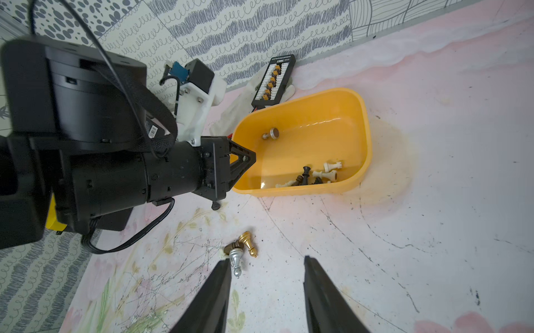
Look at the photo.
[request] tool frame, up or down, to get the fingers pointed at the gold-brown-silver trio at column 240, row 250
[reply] down
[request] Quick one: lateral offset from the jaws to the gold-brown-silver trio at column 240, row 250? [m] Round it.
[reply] 0.04 m left
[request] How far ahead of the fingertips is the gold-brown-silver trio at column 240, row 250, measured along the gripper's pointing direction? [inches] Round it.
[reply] 7 in
